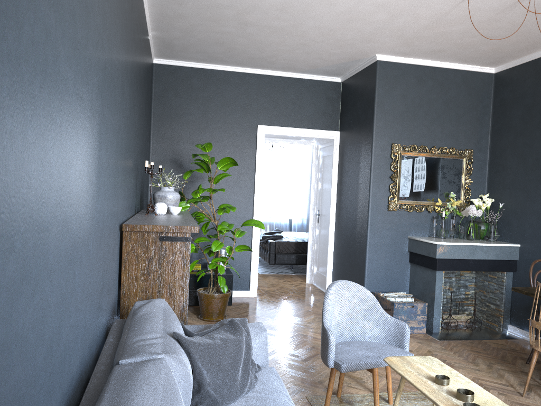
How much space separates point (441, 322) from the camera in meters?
5.14

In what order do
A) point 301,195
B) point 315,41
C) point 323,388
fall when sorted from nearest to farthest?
point 323,388 < point 315,41 < point 301,195

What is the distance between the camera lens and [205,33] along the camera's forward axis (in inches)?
190

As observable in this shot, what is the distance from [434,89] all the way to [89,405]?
5067 millimetres

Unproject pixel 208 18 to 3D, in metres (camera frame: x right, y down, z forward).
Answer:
(-0.58, -1.80, 4.40)

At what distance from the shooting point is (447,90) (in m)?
5.47

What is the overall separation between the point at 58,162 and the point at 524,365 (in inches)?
168

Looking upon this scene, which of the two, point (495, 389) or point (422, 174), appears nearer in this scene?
point (495, 389)

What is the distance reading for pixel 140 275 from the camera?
9.34ft

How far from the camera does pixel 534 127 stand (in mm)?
4931

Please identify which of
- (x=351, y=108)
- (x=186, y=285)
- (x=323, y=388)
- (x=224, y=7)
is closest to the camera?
(x=186, y=285)

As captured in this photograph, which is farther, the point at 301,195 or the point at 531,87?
the point at 301,195

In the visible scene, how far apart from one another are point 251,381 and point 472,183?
433cm

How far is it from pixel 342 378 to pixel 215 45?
147 inches

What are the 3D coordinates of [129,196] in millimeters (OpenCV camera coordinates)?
(-1019, -102, 3390)

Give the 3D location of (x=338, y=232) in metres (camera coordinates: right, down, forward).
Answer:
(0.91, 0.30, 6.28)

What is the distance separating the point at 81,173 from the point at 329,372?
9.14ft

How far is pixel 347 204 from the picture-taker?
6.00 meters

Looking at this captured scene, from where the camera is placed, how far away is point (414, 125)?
541 centimetres

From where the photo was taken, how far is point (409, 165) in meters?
5.40

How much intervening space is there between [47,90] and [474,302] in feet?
18.2

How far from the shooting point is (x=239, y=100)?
6115 millimetres

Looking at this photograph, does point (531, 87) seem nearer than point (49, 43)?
No
